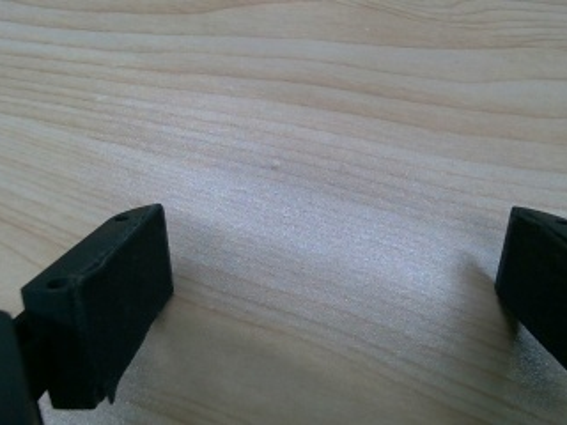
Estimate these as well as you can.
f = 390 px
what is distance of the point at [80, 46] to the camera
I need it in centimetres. Roughly 14.3 cm
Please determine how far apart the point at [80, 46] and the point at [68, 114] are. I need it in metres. Roughly 0.032 m
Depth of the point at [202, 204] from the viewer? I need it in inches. Roughly 4.4 in
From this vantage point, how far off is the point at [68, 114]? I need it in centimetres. Roughly 12.9 cm
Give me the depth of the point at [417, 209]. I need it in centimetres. Roughly 10.9 cm
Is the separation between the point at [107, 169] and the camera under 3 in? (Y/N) N
